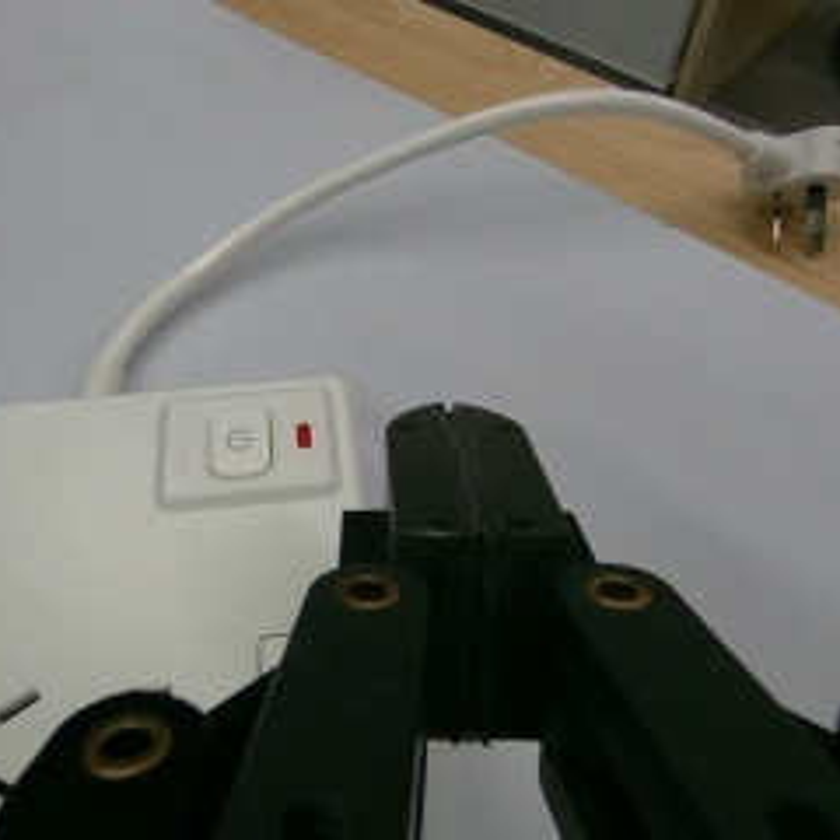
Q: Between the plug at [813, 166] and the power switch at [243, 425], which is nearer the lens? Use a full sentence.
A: In the depth comparison of the power switch at [243, 425] and the plug at [813, 166], the closer one is the power switch.
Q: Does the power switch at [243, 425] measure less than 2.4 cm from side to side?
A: Yes
